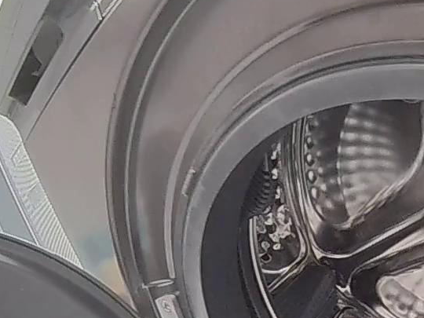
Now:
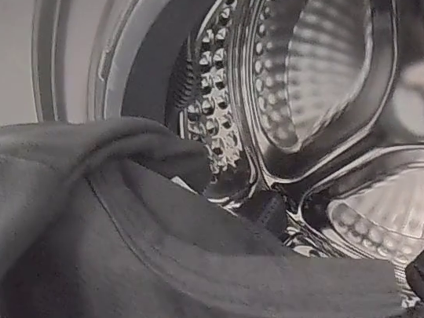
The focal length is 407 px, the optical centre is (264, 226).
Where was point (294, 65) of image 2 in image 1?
[346, 154]
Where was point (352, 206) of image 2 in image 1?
[403, 284]
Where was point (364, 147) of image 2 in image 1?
[417, 228]
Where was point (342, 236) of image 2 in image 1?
[392, 312]
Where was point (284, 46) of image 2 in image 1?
[335, 136]
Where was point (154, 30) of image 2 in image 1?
[244, 159]
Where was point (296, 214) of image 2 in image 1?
[345, 288]
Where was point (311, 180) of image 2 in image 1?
[361, 257]
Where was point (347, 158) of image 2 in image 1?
[399, 238]
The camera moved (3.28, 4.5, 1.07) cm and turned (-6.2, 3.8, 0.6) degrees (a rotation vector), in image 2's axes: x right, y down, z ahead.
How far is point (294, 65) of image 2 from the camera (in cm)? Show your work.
In image 1: (346, 154)
Lens distortion: too large to triangulate
Depth by eye ≈ 48.0 cm
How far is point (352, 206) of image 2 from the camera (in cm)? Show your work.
In image 1: (403, 284)
Lens distortion: too large to triangulate
Depth by eye ≈ 53.2 cm
